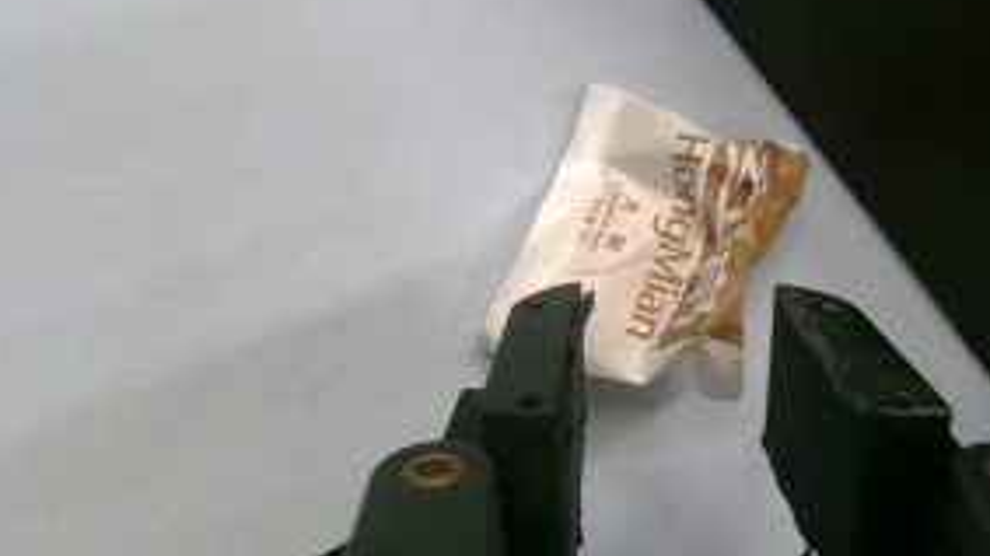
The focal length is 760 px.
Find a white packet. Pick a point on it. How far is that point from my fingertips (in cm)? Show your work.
Where the fingertips would meet: at (677, 358), depth ≈ 11.4 cm
White packet: at (666, 208), depth ≈ 12.9 cm
Forward = object depth - fingertip depth = 12.9 - 11.4 = 1.5 cm
Right of the fingertips ≈ 0.0 cm
Down from the fingertips ≈ -2.4 cm
Total distance = √(forward² + right² + down²) = √(1.5² + 0.0² + (-2.4)²) = 2.8 cm
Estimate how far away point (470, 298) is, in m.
0.128
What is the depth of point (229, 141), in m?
0.126
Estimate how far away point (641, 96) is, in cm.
14.6
